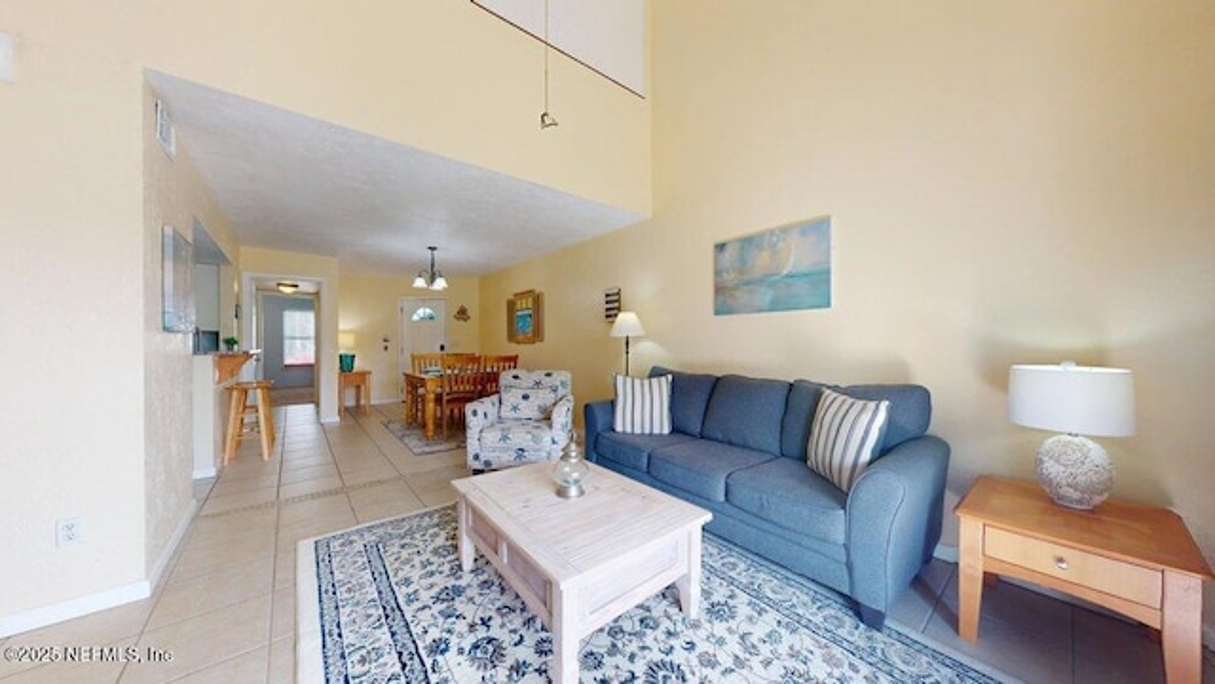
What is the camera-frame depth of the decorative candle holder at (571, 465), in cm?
185.3
